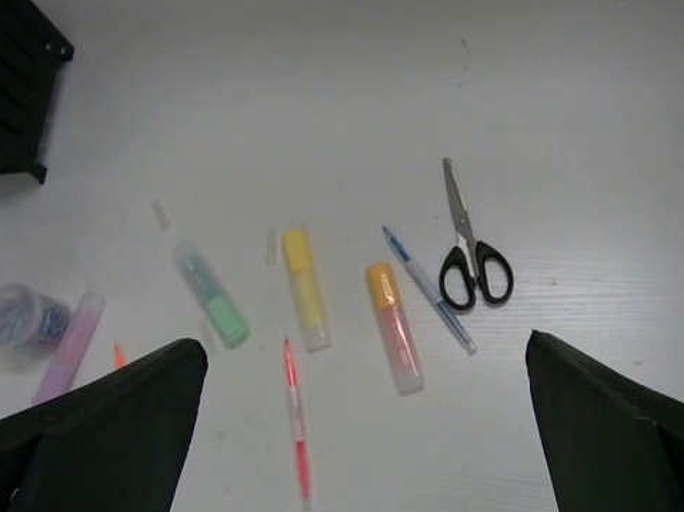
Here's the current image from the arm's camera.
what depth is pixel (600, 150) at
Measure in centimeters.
I'd estimate 52.4 cm.
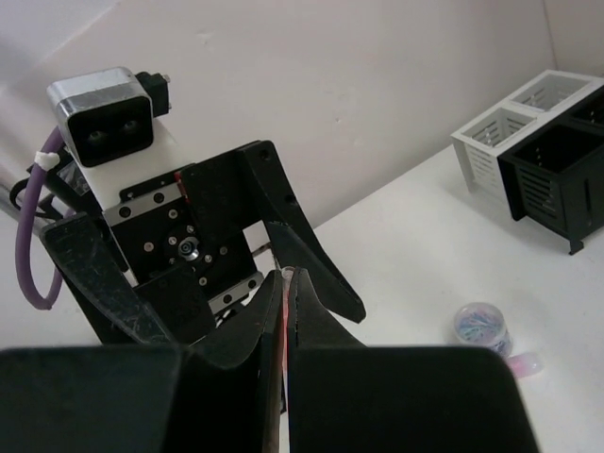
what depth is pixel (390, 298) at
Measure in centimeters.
I'd estimate 59.9 cm.
